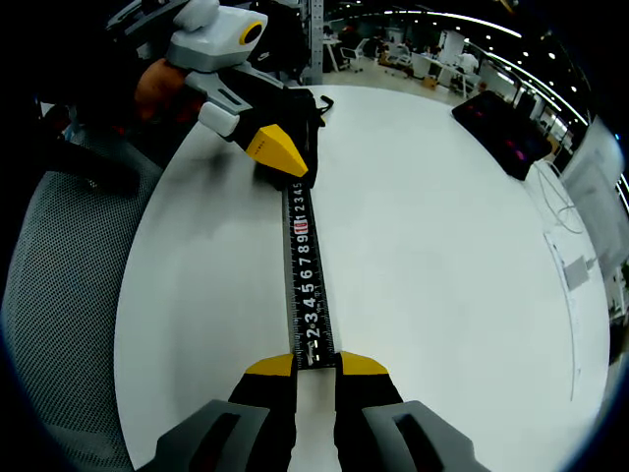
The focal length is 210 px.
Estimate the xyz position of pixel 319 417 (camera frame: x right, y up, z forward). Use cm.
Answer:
(0.2, -10.8, 10.3)

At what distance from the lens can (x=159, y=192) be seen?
21.3 cm

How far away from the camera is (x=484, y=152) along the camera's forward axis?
0.819 feet

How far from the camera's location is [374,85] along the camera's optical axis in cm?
224.6

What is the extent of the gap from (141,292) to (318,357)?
0.17 meters

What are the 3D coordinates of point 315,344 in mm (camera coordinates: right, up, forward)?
(-1, -52, 108)

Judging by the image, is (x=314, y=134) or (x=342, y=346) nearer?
(x=342, y=346)

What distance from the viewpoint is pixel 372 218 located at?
174mm

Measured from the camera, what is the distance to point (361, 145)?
0.23m

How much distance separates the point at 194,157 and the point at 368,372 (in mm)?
322

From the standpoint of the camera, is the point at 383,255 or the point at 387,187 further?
the point at 387,187

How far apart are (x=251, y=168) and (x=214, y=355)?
7.73 inches

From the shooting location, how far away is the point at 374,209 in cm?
17.8

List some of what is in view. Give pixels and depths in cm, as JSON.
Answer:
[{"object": "dark numbered blade", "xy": [307, 285], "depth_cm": 12.6}]

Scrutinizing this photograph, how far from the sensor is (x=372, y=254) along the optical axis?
6.21 inches

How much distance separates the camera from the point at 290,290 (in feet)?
0.45

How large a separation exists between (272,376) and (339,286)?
82 mm
